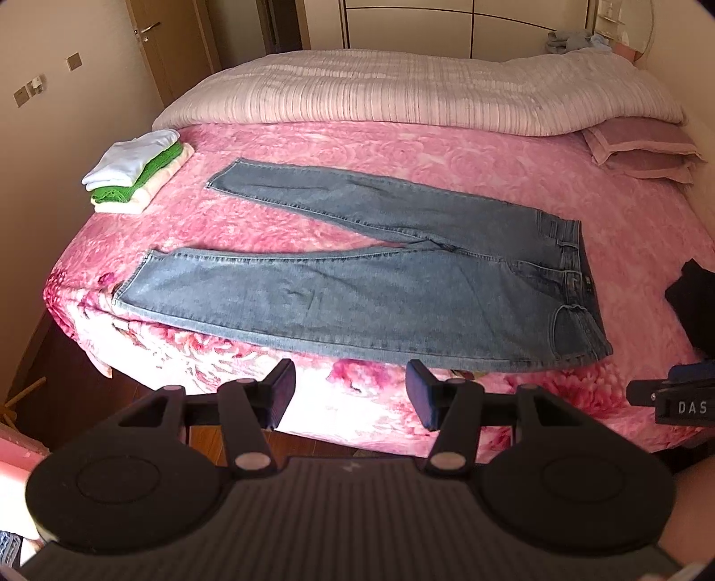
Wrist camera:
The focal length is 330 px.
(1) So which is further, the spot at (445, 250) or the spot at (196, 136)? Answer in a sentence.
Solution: Checking the spot at (445, 250) against the spot at (196, 136), the farther from the camera turns out to be the spot at (196, 136).
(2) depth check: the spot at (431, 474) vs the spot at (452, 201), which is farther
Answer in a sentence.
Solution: Between the spot at (431, 474) and the spot at (452, 201), the one lying at greater depth is the spot at (452, 201).
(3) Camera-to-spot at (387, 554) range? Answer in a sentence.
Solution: From where the picture was taken, the spot at (387, 554) is about 39mm away.
